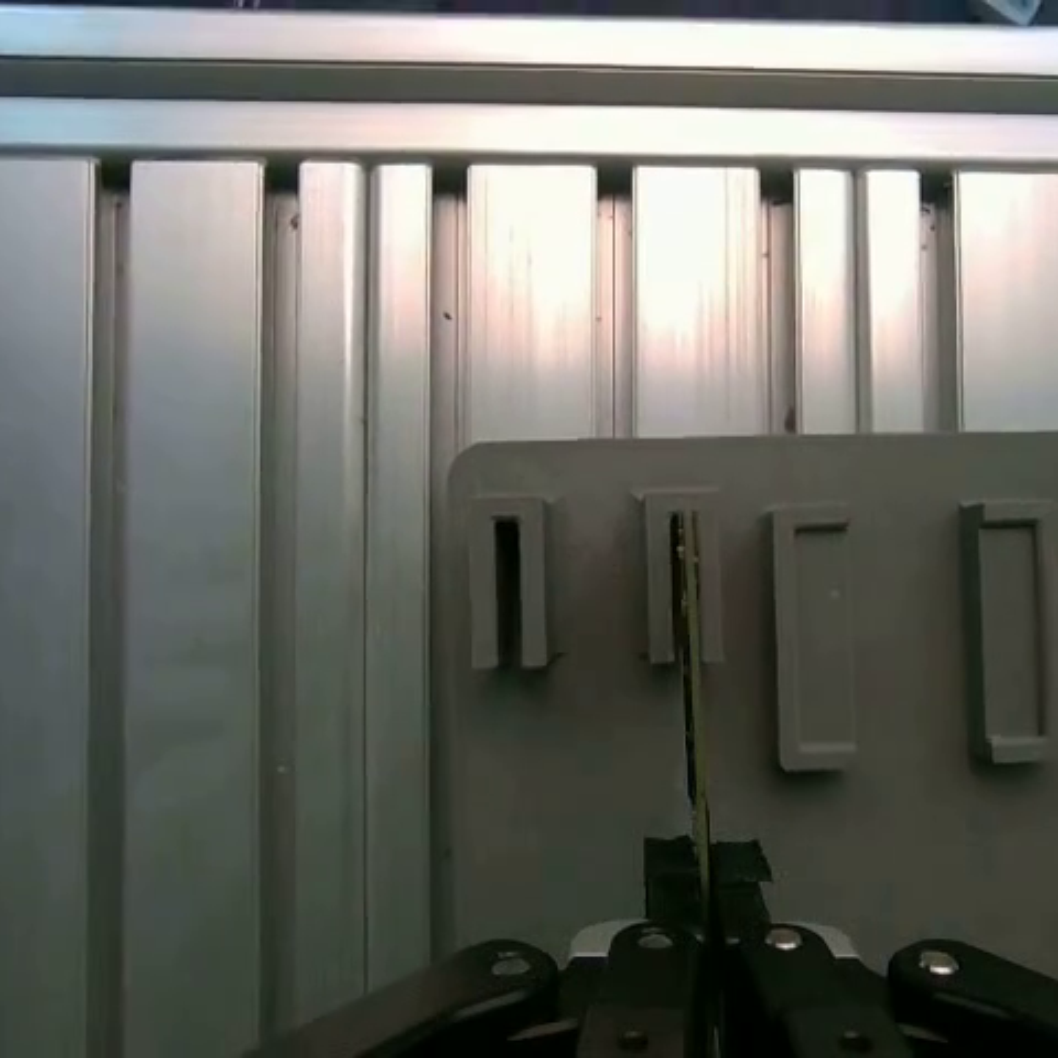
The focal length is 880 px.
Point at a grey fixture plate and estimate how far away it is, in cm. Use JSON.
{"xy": [913, 882], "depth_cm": 20.2}
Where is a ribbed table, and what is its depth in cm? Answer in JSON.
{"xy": [210, 554], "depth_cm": 20.6}
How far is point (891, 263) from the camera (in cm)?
21.4
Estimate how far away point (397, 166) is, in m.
0.210
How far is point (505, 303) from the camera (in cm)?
21.0
